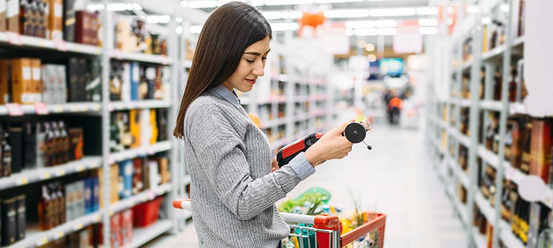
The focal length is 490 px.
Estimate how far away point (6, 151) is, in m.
2.707
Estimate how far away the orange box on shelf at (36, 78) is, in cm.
289.5
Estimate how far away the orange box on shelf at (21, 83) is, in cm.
278.7
